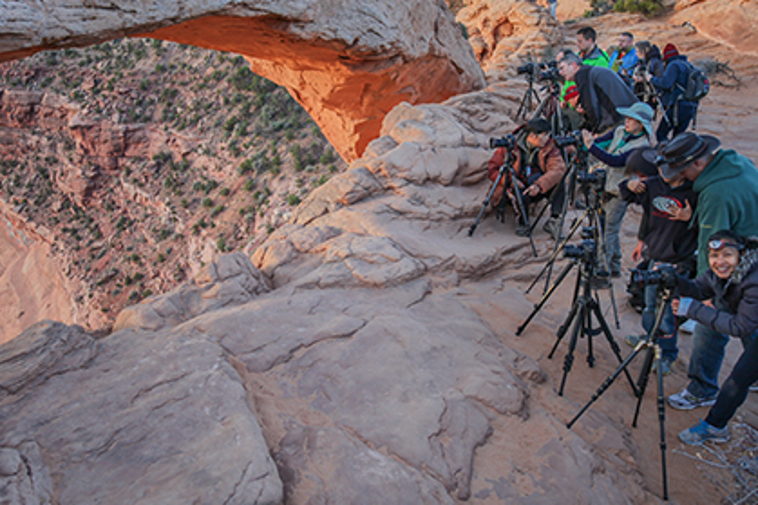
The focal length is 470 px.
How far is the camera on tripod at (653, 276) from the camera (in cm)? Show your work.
Opposite edges: (631, 272), (678, 276)
Real size ~ 31.9 cm
Size in the image = sqrt((678 - 631)**2 + (276 - 272)**2) = 47 px
Depth = focal length * real size / size in the image = 470 * 31.9 / 47 = 319.0 cm
